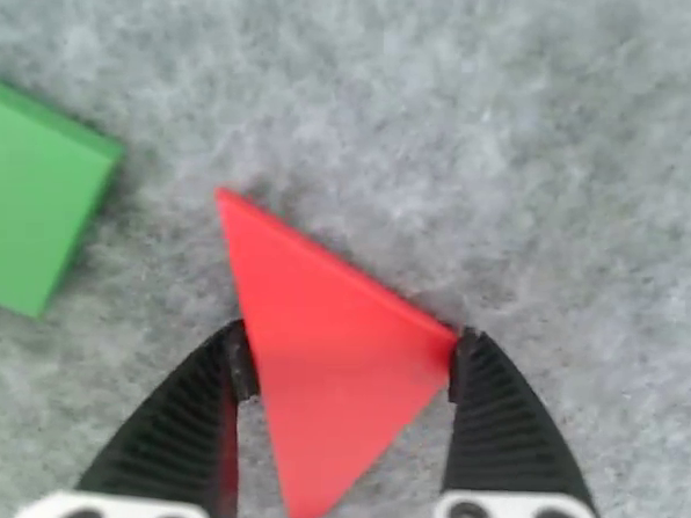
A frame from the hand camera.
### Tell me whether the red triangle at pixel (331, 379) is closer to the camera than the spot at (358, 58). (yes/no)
No

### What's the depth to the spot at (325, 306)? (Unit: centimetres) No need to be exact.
Its depth is about 11 cm.

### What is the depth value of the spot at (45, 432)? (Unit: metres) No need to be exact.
The spot at (45, 432) sits about 0.12 m away.

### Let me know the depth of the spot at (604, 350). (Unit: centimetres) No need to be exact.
The spot at (604, 350) sits about 13 cm away.

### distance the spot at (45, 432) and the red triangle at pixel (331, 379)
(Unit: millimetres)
Around 65 mm, point to point.

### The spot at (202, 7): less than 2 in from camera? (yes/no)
No

